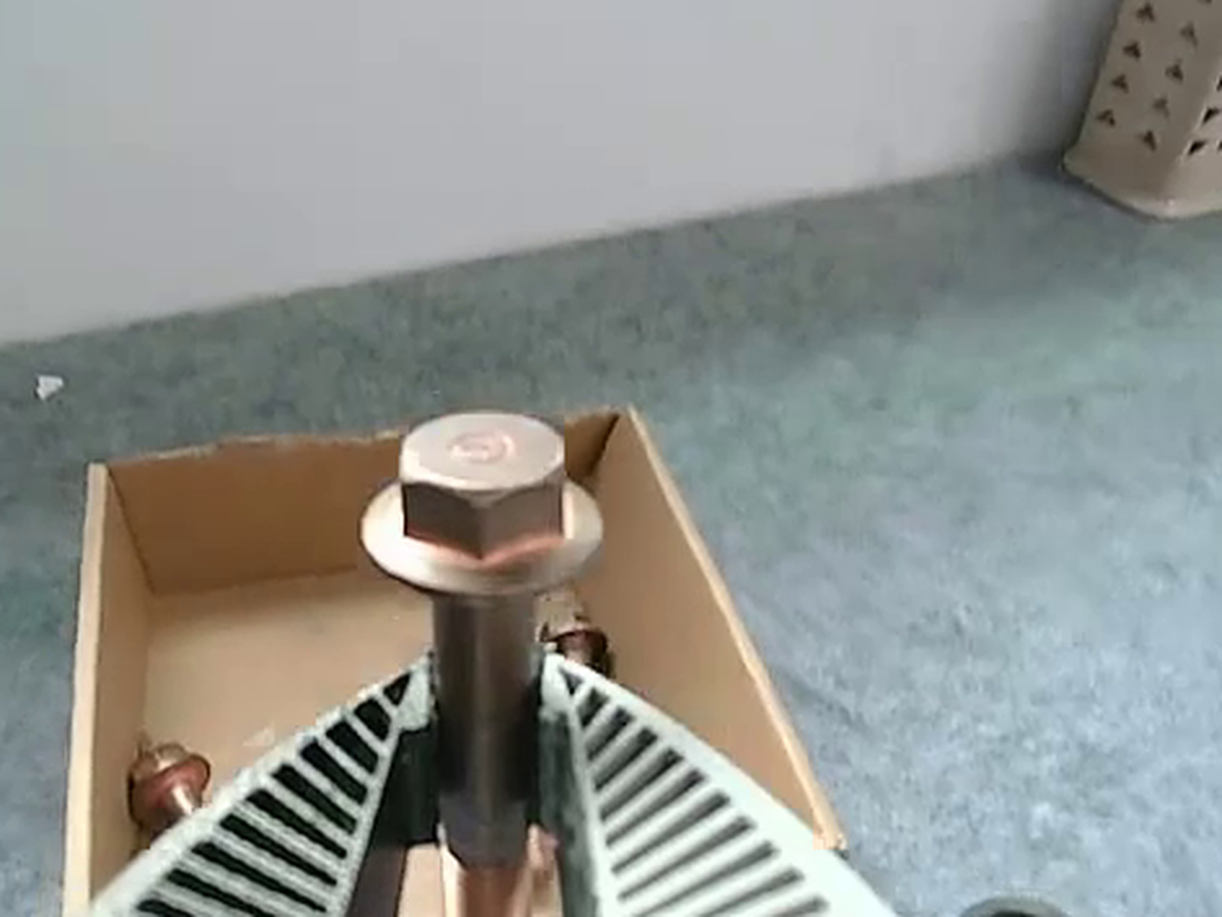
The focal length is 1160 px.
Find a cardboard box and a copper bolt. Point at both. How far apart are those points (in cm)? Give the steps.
Cardboard box: at (239, 615), depth ≈ 34.3 cm
Copper bolt: at (169, 778), depth ≈ 28.2 cm
Gap across the image ≈ 3.4 cm
Depth gap = 34.3 − 28.2 = 6.1 cm
Straight-line distance = √(gap across the image² + depth gap²) = √(3.4² + 6.1²) = 7.0 cm
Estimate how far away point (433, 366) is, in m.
0.444
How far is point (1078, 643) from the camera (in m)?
0.356
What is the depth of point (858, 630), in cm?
35.5
